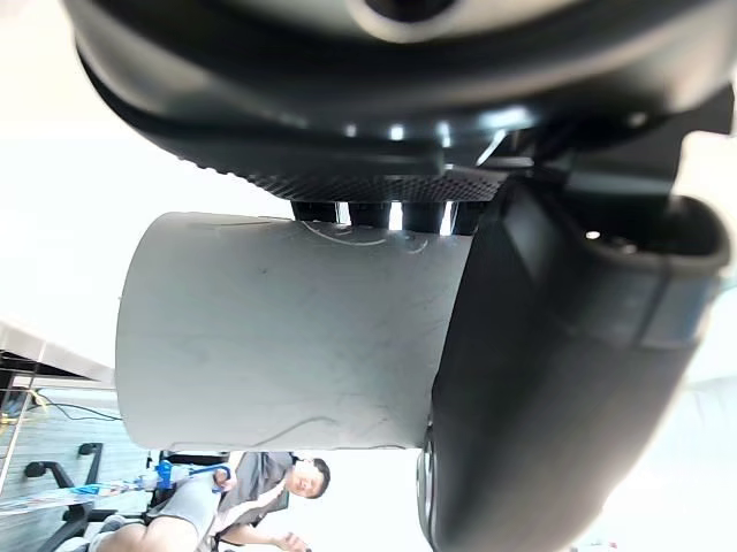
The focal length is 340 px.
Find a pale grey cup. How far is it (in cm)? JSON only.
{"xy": [289, 334], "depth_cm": 8.1}
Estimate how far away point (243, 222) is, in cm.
9.0
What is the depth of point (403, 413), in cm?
8.3
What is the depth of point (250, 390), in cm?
8.2
